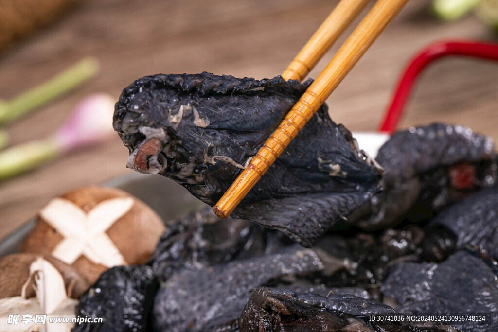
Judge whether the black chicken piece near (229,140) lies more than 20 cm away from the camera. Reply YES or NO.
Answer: NO
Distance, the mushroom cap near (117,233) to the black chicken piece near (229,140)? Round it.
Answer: About 7 cm
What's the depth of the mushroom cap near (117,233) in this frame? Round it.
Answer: About 23 cm
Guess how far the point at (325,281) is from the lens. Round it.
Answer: About 20 cm
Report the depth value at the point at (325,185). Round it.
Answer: About 19 cm
